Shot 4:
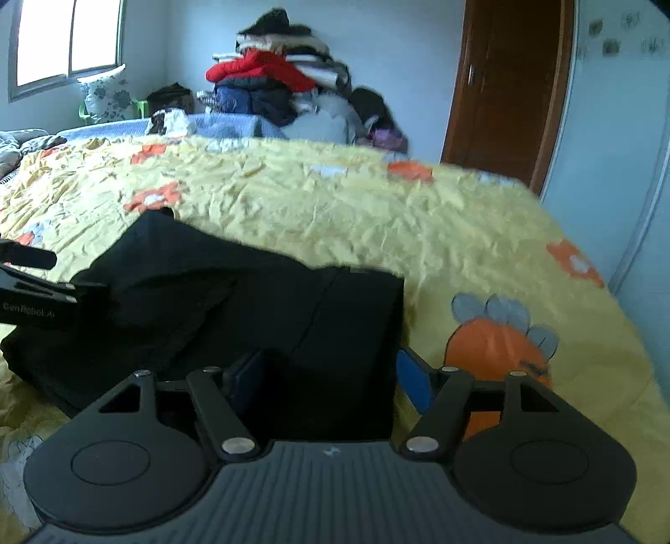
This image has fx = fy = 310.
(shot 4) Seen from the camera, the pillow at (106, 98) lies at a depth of 1536mm.
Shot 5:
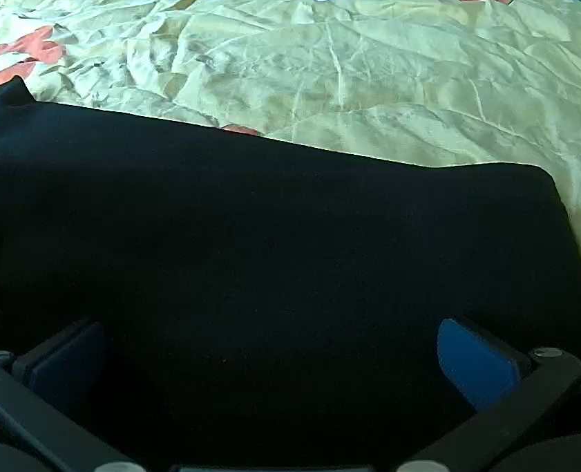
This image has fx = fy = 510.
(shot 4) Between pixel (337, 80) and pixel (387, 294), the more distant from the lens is pixel (337, 80).
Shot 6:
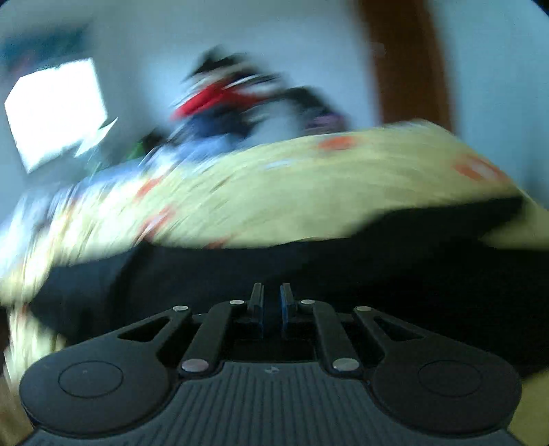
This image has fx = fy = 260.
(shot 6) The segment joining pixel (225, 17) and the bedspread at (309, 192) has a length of 2564mm.
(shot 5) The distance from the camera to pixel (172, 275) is 150mm.
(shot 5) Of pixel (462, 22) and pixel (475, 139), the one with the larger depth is pixel (462, 22).
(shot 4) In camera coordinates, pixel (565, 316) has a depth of 231mm.
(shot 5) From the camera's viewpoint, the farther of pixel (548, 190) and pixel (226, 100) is pixel (226, 100).
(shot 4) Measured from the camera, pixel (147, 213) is 279mm away.
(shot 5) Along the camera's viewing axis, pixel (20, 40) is 350mm out.
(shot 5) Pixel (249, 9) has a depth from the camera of 386mm.
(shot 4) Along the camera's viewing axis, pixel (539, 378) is 180mm out.
